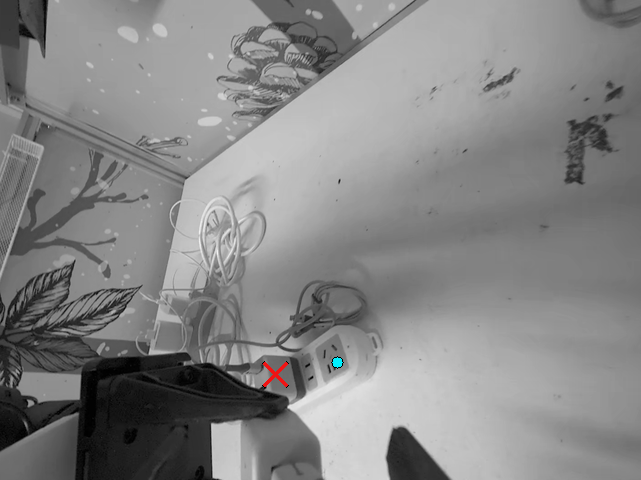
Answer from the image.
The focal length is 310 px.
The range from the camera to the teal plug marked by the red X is 0.301 m.
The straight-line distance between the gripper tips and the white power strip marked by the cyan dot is 0.205 m.
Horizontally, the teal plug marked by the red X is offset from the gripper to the left.
